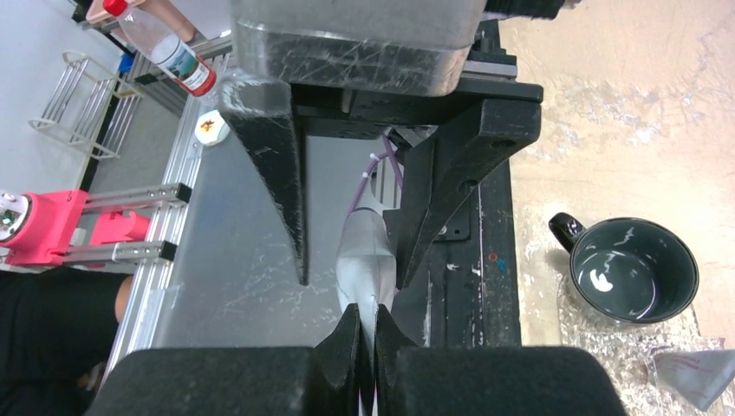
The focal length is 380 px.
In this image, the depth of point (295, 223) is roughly sixteen centimetres.
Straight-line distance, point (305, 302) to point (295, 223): thirty-eight centimetres.
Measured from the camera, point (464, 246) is forty-six centimetres away.
